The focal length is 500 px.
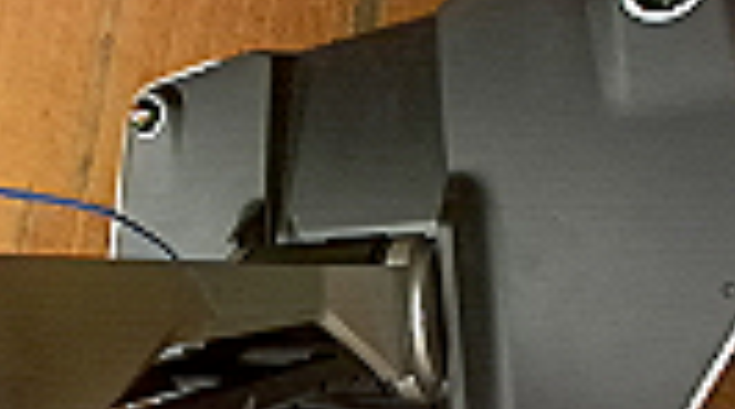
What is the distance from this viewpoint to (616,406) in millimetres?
351

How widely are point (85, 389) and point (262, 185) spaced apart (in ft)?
1.272

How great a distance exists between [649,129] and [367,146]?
0.241 metres

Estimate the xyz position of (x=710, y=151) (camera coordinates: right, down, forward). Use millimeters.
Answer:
(237, -36, 366)

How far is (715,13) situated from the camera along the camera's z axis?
381 mm

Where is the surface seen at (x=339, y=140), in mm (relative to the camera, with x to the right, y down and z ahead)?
(-30, -67, 524)

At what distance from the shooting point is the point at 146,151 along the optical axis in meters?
0.596

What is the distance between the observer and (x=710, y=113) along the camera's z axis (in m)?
0.371

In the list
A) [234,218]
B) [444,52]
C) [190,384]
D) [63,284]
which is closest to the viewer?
[63,284]

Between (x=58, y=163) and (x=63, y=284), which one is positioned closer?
(x=63, y=284)

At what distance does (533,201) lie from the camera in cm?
40.3

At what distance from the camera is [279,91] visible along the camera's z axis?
0.549m

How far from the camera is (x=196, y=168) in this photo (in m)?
0.556

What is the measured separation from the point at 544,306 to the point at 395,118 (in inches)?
8.97

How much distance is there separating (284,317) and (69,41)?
1147 millimetres

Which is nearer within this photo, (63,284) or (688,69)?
(63,284)

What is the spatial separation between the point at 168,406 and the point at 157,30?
96.5 cm

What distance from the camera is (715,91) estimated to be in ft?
1.220

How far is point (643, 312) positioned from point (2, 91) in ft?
4.653

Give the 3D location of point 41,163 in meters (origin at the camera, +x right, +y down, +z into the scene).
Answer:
(-0.749, -0.096, 1.093)

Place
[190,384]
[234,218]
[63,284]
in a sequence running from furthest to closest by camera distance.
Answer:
[234,218]
[190,384]
[63,284]

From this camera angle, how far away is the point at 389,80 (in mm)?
522

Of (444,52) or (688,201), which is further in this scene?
(444,52)
